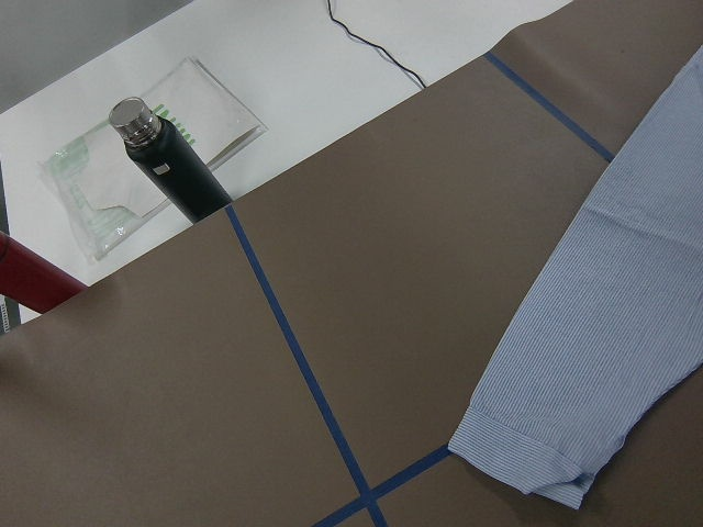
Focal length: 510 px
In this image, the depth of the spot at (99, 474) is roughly 54 centimeters.
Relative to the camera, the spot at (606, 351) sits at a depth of 47 centimeters.
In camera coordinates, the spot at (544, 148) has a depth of 59 centimeters.
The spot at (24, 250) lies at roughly 63 centimeters from the camera.
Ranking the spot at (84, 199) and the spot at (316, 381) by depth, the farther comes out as the spot at (84, 199).
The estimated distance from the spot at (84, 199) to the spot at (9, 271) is 32 centimeters.
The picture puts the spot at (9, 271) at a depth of 61 centimeters.
